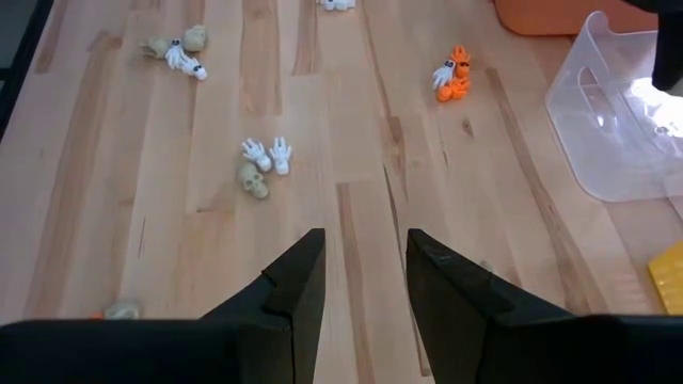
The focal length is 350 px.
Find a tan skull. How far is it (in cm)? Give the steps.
Position in the image: (252, 180)
Edges: (244, 165), (261, 199)
Size in the image = √((261 − 244)² + (199 − 165)²) = 38 px
Physical size ≈ 3.2 cm
Depth = focal length × physical size ÷ size in the image = 350 × 3.2 ÷ 38 = 29.5 cm
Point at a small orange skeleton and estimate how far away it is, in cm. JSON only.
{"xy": [454, 91], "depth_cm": 32.9}
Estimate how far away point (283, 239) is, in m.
0.282
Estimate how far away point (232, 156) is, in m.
0.317
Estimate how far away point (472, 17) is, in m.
0.385
